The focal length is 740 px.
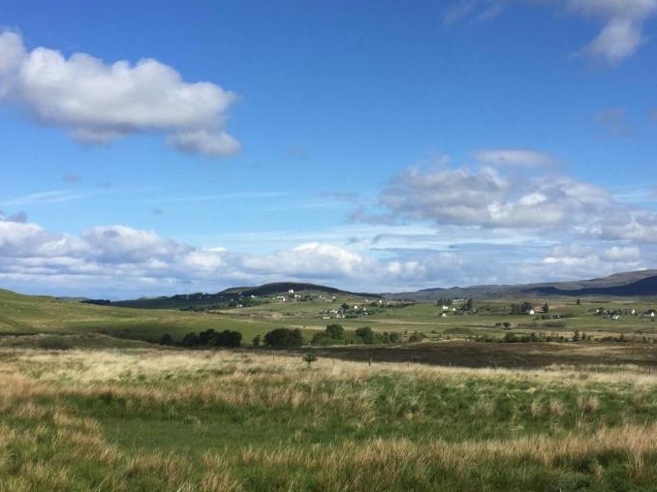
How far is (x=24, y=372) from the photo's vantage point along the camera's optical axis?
3431cm

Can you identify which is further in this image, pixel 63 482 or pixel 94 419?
pixel 94 419

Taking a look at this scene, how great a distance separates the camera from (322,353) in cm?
7023

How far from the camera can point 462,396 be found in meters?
26.9

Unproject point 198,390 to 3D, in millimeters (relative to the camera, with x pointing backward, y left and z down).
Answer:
(-25882, 4459, 5014)

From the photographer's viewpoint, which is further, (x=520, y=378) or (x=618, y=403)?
(x=520, y=378)

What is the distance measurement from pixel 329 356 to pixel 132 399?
36483 millimetres

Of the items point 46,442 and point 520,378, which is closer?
point 46,442

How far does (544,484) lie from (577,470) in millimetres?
1233

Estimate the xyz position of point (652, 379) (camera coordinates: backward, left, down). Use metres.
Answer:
(-32.99, -14.81, 6.11)

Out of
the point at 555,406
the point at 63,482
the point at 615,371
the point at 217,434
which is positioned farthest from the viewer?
the point at 615,371

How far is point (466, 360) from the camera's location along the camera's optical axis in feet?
197

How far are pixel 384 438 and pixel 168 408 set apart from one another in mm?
7961

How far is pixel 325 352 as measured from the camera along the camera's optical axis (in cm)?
7304

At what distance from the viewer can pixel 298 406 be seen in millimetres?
23659

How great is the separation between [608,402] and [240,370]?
17.7m

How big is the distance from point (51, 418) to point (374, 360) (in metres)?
36.3

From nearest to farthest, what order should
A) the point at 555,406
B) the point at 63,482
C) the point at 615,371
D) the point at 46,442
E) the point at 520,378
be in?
the point at 63,482, the point at 46,442, the point at 555,406, the point at 520,378, the point at 615,371

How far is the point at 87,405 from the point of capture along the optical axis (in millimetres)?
23340

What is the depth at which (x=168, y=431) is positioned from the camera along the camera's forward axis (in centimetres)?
1969

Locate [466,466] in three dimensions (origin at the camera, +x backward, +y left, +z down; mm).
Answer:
(-12689, -2394, 3808)

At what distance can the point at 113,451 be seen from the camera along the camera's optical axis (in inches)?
559

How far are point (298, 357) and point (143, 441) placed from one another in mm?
30087
